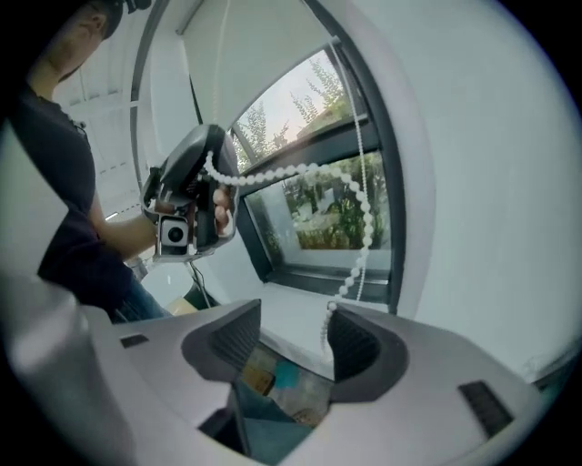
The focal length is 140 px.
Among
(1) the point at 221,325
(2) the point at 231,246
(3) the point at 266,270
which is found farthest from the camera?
(3) the point at 266,270

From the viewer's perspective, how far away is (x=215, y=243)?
14.6cm

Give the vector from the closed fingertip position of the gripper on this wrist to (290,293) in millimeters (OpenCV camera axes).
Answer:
(-4, 283, 641)

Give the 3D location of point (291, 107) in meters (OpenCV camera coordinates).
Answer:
(-0.005, -0.608, 0.517)

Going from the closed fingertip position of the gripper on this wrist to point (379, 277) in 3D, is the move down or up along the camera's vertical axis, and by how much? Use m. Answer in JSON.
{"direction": "down", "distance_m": 0.154}

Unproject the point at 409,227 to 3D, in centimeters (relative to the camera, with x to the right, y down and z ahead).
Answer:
(30.7, -1.8, 29.5)

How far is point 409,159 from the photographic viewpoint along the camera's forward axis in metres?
0.227

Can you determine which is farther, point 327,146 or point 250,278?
point 250,278

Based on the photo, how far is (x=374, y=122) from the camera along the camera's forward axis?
9.87 inches

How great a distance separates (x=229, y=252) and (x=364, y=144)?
76.8 centimetres

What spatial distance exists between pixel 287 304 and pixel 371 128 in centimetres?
80.5

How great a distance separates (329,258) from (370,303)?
1.190 ft

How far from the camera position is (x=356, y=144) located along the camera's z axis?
0.321 metres

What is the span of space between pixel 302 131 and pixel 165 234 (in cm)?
69.4

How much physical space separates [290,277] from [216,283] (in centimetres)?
43.6

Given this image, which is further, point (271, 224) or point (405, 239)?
point (271, 224)

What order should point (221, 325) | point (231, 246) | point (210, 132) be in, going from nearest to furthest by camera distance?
1. point (221, 325)
2. point (210, 132)
3. point (231, 246)

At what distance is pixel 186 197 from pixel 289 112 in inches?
27.10

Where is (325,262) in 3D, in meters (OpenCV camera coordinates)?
(0.208, 0.177, 0.852)

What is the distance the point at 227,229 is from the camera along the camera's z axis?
0.474ft

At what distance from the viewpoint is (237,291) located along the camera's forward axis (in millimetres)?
752

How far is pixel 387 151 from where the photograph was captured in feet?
0.816

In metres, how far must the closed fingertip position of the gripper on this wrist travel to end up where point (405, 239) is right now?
0.384

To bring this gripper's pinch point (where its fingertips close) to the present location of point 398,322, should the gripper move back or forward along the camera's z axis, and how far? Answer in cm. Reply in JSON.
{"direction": "back", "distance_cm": 4.9}

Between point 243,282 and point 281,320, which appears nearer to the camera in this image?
point 281,320

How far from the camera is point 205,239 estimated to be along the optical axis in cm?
14.4

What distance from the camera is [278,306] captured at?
27.40 inches
